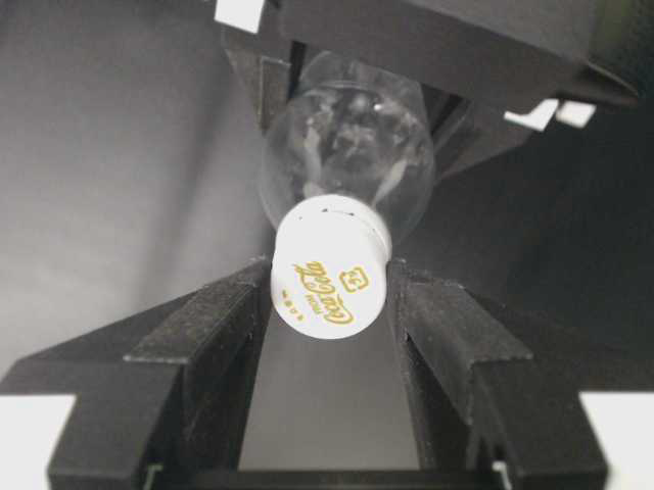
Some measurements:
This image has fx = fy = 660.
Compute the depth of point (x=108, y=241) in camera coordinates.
Approximately 397 mm.
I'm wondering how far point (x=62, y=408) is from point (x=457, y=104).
Roughly 205 mm.
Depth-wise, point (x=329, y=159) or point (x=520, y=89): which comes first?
Point (x=520, y=89) is closest.
